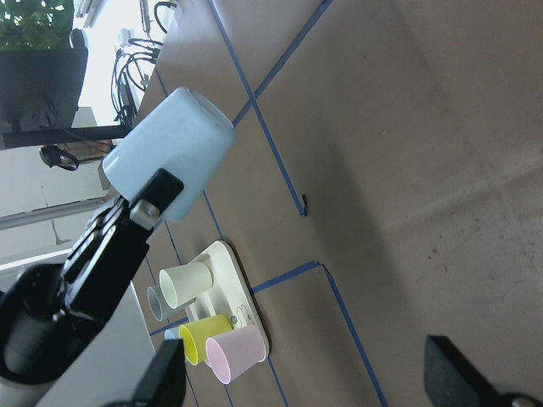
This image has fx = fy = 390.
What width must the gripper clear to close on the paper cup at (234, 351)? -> Around 2.6 inches.
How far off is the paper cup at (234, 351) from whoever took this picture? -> Around 24.5 inches.
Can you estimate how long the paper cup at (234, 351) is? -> Around 4.1 inches.
